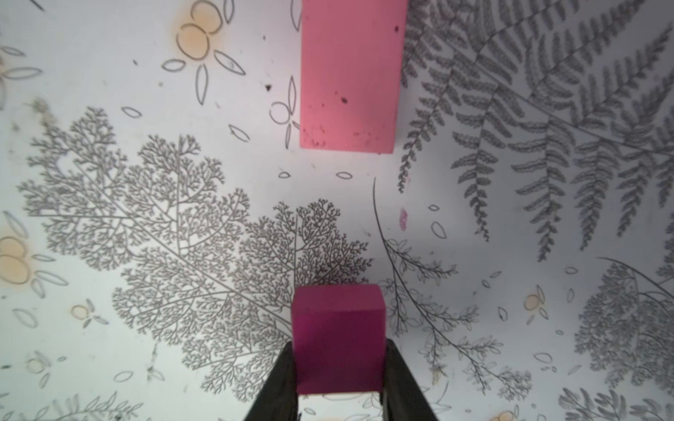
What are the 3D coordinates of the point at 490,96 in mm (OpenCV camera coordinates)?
(56, -39, 93)

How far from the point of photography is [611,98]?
98 mm

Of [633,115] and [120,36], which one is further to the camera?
[633,115]

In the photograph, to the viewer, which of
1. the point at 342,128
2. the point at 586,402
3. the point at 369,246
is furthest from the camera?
the point at 586,402

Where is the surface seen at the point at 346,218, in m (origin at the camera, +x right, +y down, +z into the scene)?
(0.004, 0.003, 0.097)

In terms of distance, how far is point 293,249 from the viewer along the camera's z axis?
0.320 ft

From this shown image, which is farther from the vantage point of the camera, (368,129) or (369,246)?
(369,246)

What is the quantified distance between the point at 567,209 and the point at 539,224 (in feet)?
0.044

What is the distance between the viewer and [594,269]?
11.6 centimetres

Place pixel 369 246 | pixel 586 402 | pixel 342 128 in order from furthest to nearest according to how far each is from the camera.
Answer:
1. pixel 586 402
2. pixel 369 246
3. pixel 342 128

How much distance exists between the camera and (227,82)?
0.083 metres

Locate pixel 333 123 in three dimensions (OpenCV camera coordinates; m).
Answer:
(-0.001, -0.024, 0.075)

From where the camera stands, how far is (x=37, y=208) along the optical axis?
0.085m

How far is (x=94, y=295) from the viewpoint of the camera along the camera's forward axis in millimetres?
93

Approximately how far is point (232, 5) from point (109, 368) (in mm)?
134

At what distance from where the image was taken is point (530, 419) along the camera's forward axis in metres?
0.134

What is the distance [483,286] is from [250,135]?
112 millimetres

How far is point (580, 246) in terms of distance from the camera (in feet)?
0.369

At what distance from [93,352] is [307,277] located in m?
0.088

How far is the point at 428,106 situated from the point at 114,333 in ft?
0.472

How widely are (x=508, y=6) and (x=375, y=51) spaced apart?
0.055 m

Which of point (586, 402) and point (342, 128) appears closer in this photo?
point (342, 128)

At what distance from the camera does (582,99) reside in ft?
0.319
